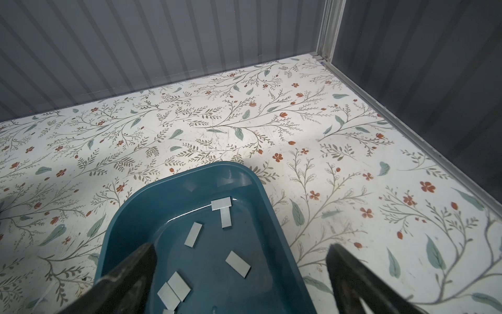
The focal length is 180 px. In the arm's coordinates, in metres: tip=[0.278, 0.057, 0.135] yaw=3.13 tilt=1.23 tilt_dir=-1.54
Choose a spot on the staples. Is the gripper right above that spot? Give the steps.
Staples: at (237, 263)
Going straight down, the gripper lands at: (254, 290)
Gap right in the picture: about -0.016 m
Gap up in the picture: about 0.023 m
Picture right, in the arm's axes = (cos(yaw), sin(yaw)) = (cos(3.13), sin(3.13)) = (-1.000, 0.012)
Picture up, in the arm's axes = (-sin(yaw), cos(yaw)) = (-0.012, -1.000)
Move = gap right * picture right + gap up * picture up = -0.016 * (-1.000, 0.012) + 0.023 * (-0.012, -1.000) = (0.016, -0.023) m
Goal = tip + move = (0.278, 0.057) + (0.016, -0.023) = (0.294, 0.034) m
Length of the move = sqrt(0.016^2 + (-0.023)^2) = 0.028 m
Lined up (within 0.02 m)? 0.028 >= 0.02, so no
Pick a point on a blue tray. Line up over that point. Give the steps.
Blue tray: at (201, 184)
Going straight down, the gripper lands at: (254, 290)
Gap right in the picture: about -0.058 m
Gap up in the picture: about 0.098 m
Picture right, in the arm's axes = (cos(yaw), sin(yaw)) = (cos(3.13), sin(3.13)) = (-1.000, 0.012)
Picture up, in the arm's axes = (-sin(yaw), cos(yaw)) = (-0.012, -1.000)
Move = gap right * picture right + gap up * picture up = -0.058 * (-1.000, 0.012) + 0.098 * (-0.012, -1.000) = (0.057, -0.099) m
Goal = tip + move = (0.278, 0.057) + (0.057, -0.099) = (0.335, -0.042) m
Length of the move = sqrt(0.057^2 + (-0.099)^2) = 0.114 m
Lined up before moving (within 0.02 m)? 0.114 >= 0.02, so no
